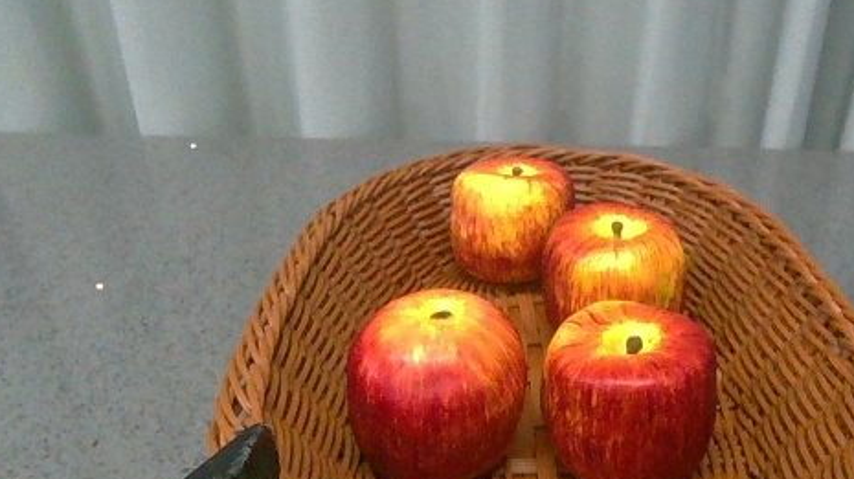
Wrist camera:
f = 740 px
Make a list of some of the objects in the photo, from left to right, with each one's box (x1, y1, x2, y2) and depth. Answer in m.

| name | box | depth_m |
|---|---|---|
| red apple | [450, 158, 573, 283] | 0.378 |
| red apple | [542, 202, 685, 329] | 0.324 |

